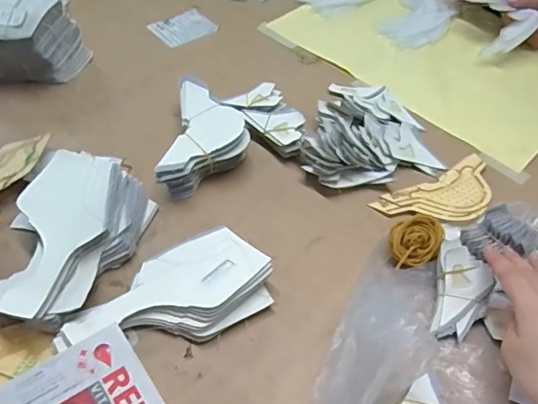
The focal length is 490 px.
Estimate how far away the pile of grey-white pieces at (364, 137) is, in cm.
60.6
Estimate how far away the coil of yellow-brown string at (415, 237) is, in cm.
50.0
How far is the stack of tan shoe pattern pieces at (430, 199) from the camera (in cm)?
55.9
